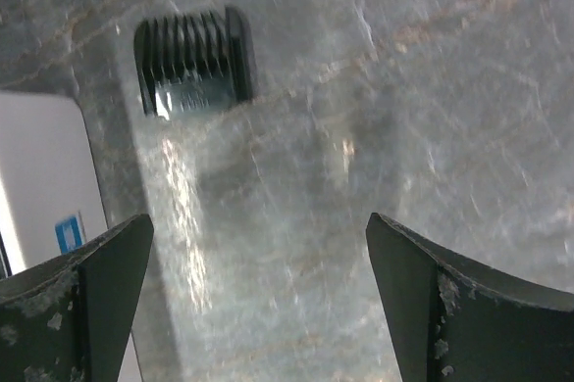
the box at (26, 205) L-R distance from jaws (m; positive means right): -0.08
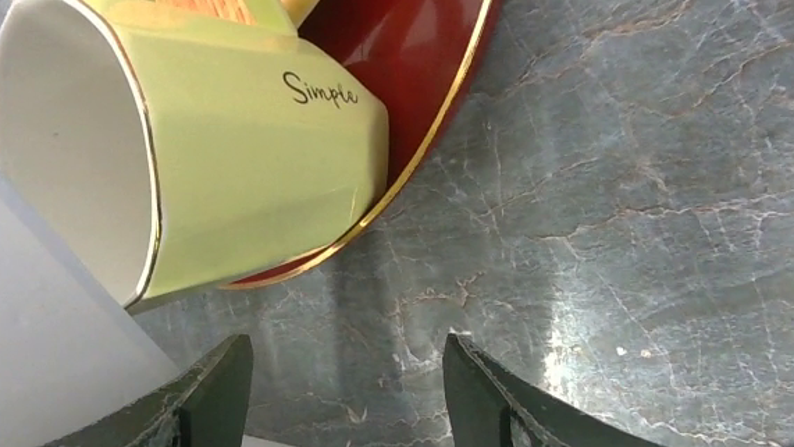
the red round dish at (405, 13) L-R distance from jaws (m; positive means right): 0.02
